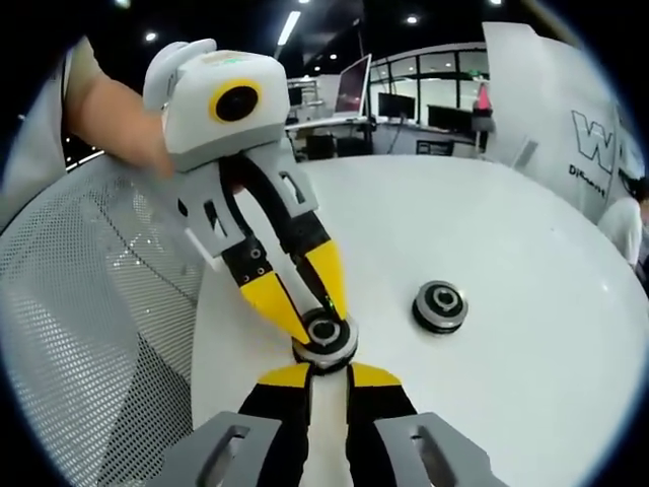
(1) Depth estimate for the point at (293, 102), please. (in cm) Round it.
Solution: About 274 centimetres.
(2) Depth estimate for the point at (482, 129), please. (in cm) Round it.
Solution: About 150 centimetres.
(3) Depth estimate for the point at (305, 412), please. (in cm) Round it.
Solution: About 7 centimetres.
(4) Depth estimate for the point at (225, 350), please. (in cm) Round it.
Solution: About 13 centimetres.
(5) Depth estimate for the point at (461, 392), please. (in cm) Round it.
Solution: About 10 centimetres.
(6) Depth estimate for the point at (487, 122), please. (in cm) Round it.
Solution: About 141 centimetres.
